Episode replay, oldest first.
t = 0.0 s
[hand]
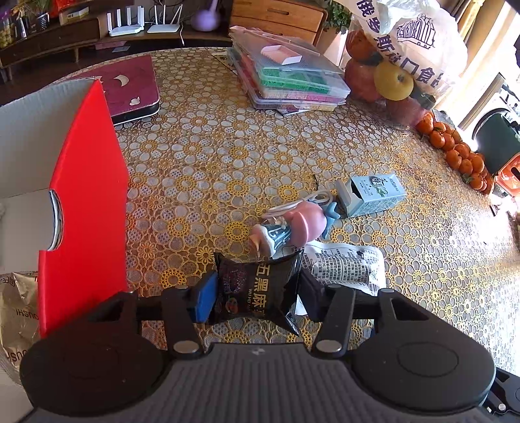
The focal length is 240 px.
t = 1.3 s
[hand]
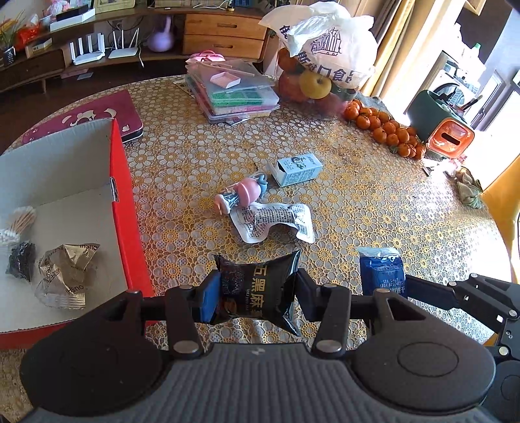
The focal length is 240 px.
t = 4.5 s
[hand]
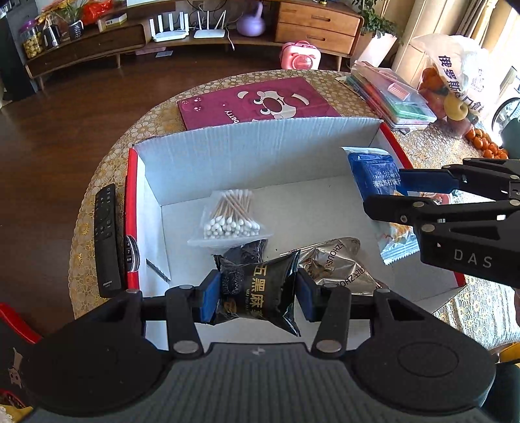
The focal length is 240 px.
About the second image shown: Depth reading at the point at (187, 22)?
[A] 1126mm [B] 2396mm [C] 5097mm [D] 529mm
A

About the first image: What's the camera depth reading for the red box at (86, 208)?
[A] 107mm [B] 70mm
A

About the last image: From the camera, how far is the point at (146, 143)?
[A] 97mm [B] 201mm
B

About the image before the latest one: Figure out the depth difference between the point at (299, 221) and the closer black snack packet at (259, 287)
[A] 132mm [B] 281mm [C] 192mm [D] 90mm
C

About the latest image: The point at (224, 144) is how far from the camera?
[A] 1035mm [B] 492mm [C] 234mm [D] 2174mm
C

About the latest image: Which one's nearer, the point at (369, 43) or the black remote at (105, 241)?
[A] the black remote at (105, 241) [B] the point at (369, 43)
A

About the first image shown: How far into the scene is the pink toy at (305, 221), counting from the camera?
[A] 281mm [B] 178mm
B

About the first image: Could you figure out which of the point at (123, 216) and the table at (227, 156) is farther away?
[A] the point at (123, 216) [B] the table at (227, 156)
B

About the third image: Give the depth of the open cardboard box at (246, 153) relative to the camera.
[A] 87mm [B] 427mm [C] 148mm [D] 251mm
D

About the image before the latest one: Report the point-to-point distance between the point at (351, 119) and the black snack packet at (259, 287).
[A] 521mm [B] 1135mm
A

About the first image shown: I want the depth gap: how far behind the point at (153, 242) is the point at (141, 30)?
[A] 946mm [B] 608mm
A

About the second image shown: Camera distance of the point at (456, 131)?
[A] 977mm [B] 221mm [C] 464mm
C

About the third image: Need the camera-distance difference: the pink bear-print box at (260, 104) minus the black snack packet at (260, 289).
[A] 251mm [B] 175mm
A

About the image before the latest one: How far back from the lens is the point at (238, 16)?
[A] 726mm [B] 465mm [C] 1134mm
C

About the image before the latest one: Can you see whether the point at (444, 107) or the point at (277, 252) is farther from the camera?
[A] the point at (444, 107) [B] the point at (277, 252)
A

